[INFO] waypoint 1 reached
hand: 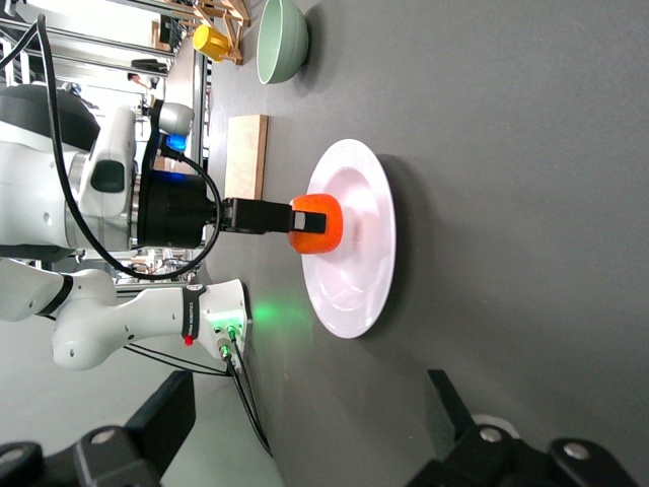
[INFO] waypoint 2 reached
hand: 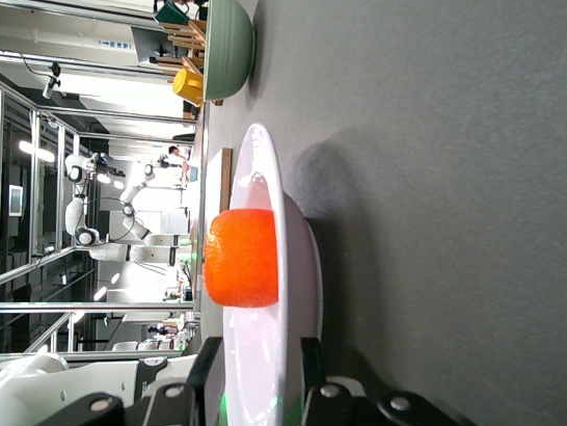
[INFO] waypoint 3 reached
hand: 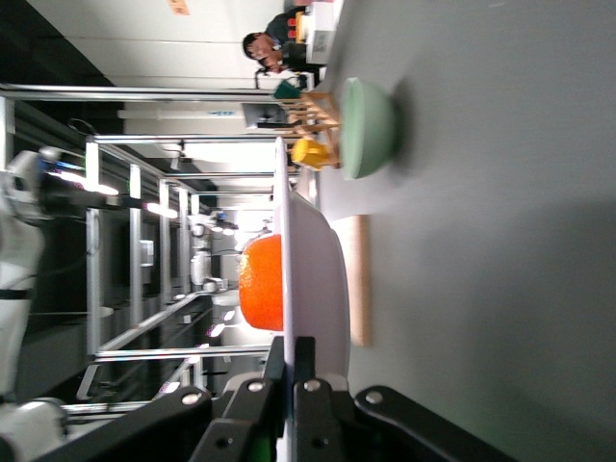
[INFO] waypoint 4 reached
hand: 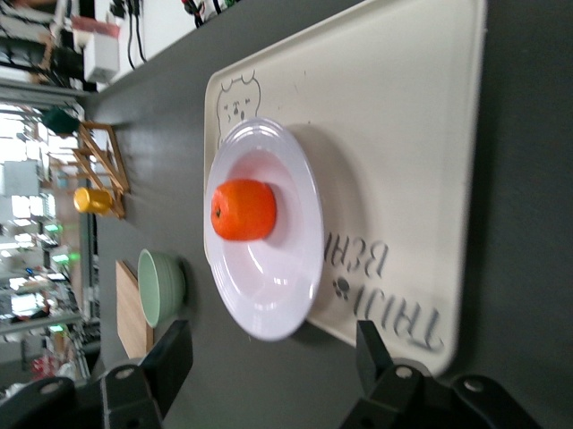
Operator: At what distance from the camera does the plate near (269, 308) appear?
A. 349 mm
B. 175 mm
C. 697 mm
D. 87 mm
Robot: A. 349 mm
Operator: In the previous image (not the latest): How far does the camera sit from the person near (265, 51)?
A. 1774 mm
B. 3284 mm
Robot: B. 3284 mm
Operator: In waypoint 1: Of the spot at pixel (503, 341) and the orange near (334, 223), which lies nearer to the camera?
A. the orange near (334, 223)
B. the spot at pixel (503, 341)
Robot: B. the spot at pixel (503, 341)
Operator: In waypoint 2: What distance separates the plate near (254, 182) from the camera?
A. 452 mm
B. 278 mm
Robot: B. 278 mm
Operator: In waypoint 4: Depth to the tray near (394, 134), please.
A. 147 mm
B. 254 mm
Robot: B. 254 mm
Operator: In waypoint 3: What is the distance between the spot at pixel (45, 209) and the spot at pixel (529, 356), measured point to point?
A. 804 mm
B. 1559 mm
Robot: A. 804 mm
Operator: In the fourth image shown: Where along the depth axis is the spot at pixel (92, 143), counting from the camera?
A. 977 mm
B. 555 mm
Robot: A. 977 mm
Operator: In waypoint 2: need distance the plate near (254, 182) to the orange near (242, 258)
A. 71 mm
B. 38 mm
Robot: A. 71 mm
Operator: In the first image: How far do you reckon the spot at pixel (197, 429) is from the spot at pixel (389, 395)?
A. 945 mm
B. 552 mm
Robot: B. 552 mm
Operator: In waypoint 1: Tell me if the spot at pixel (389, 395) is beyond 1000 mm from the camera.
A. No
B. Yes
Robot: A. No
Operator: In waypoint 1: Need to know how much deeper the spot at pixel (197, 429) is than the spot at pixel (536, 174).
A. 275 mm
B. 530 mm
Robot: B. 530 mm
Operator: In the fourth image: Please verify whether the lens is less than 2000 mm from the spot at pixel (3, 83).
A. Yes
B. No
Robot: A. Yes
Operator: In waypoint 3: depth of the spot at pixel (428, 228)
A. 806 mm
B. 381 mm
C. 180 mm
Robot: B. 381 mm
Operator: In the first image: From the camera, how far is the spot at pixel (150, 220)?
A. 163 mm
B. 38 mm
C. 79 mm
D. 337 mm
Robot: D. 337 mm
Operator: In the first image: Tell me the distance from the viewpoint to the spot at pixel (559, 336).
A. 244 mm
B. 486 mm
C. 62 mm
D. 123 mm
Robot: A. 244 mm
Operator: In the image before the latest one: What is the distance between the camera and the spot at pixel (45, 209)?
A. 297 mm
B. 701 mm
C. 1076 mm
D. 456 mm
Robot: B. 701 mm
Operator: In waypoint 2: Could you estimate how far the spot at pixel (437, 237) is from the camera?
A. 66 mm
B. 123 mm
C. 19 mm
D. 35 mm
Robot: B. 123 mm
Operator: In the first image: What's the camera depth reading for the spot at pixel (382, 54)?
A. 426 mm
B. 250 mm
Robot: A. 426 mm
